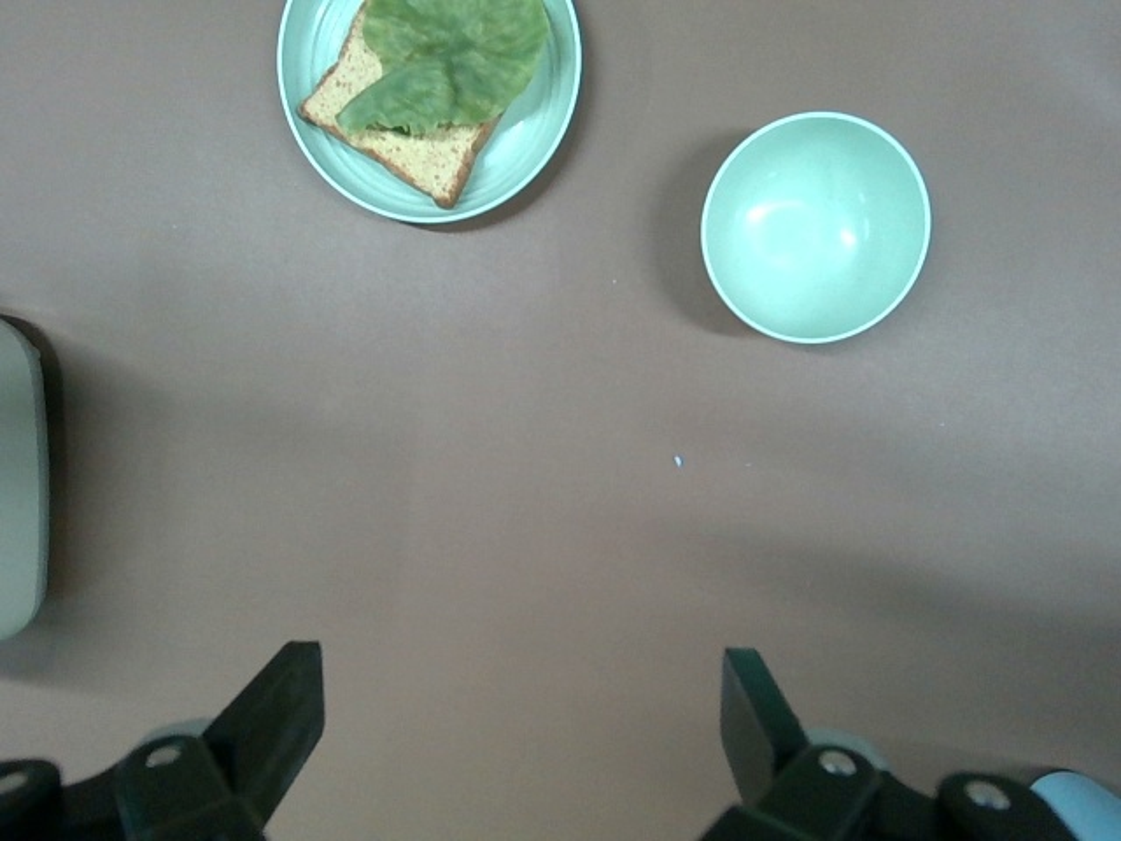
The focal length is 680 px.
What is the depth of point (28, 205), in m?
0.488
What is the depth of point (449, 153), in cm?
43.9
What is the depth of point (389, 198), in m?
0.461
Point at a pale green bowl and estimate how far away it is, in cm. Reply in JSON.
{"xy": [815, 219], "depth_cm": 44.4}
